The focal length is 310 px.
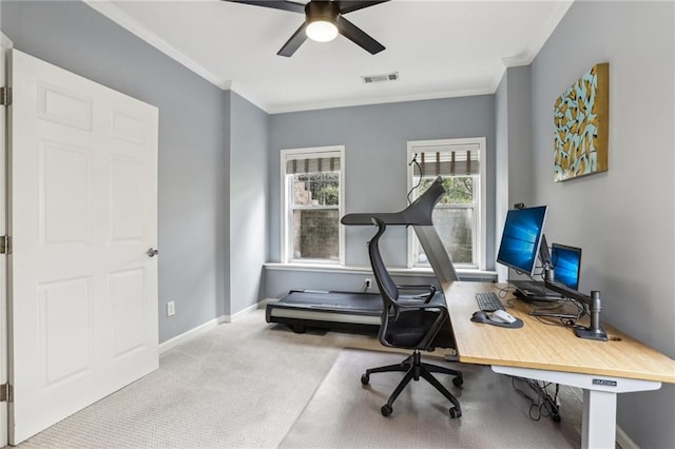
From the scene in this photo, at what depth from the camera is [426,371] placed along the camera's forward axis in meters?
2.09

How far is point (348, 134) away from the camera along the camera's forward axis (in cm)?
412

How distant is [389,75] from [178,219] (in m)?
2.63

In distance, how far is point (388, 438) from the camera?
5.53 ft

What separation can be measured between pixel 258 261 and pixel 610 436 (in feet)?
12.2

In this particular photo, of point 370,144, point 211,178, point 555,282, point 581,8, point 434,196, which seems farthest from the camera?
point 370,144

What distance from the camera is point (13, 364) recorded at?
1646 millimetres

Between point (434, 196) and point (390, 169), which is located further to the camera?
point (390, 169)

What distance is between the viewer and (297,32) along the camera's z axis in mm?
2123

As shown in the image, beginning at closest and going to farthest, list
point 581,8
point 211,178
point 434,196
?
point 581,8
point 434,196
point 211,178

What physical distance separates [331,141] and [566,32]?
2637 mm

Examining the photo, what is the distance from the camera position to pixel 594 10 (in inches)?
71.8

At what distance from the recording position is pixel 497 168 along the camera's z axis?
3.55 meters

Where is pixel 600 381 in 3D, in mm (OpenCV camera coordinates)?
(904, 538, 1060)

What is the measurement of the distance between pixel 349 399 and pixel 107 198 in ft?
7.05

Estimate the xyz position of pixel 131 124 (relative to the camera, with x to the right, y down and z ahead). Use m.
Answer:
(-1.53, -0.74, 2.29)

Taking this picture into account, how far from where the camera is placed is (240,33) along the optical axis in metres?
2.56

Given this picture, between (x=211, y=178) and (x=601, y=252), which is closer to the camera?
(x=601, y=252)

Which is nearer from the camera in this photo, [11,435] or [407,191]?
[11,435]

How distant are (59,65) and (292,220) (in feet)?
9.45

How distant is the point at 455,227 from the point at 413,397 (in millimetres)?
2337

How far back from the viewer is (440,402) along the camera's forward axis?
2.02 m

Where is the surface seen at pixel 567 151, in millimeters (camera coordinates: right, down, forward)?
(1556, -495, 2082)
